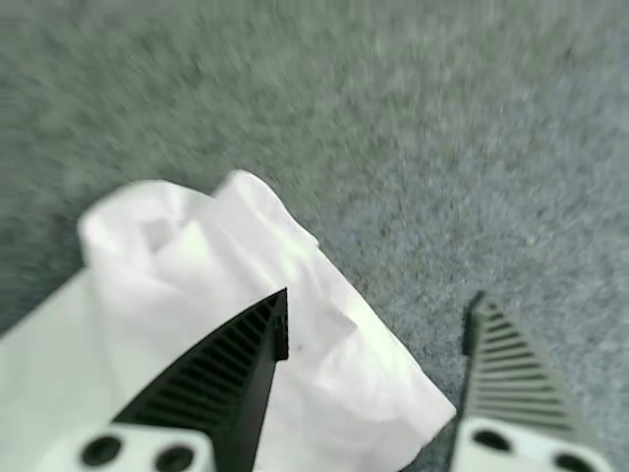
Verify: the spot at pixel (x=512, y=336) has smaller depth from the camera than the spot at pixel (x=53, y=148). Write 1 for yes and 0 for no.

1

Let me know the depth of the spot at pixel (x=409, y=240). Roughly is fine. Spell it out.

Seventeen centimetres.

Camera-to-spot at pixel (x=146, y=401) range? Roughly is fine. Spell it out.

Nine centimetres.

Can you tell how far the spot at pixel (x=68, y=318) is from the camera? Roughly is fine. Spell it out.

Sixteen centimetres.

What depth does the camera see the spot at pixel (x=151, y=40) at? Roughly is fine. Spell it out.

Seventeen centimetres.

The spot at pixel (x=53, y=148) is how far from the spot at pixel (x=146, y=401)? Roughly is fine. Spell it out.

Twelve centimetres.

